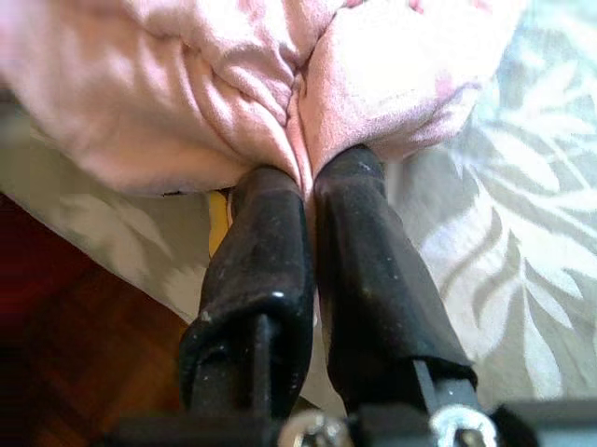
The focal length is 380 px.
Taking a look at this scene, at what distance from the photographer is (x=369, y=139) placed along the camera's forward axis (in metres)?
0.085

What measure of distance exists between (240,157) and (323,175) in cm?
2.3

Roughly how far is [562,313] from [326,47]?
163 mm

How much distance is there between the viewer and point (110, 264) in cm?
23.4

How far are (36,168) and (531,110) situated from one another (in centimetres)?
29.4

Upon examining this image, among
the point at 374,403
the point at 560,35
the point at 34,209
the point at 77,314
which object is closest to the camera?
the point at 374,403

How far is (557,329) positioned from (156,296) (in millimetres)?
213

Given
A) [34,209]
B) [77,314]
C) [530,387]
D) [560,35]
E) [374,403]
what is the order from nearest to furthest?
[374,403], [530,387], [560,35], [34,209], [77,314]

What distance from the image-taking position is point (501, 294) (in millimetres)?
170

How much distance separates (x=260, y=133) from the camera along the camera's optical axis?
0.082m

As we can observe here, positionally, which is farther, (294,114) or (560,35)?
(560,35)

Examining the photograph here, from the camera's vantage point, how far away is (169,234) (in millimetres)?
208

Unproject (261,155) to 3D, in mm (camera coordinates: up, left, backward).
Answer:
(14, 7, -82)

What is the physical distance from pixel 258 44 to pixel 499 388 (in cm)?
17.4

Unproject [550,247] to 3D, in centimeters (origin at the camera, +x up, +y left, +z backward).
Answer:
(-1.3, -12.2, -17.4)

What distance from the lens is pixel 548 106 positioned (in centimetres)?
19.6

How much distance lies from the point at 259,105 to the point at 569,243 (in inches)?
6.67

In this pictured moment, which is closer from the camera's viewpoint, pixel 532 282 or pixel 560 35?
pixel 532 282

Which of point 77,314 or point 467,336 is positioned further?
point 77,314

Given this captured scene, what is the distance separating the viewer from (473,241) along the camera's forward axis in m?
0.178

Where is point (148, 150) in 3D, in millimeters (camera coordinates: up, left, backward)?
(20, 41, -104)

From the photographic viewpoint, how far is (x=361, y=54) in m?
0.085

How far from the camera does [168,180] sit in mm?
105
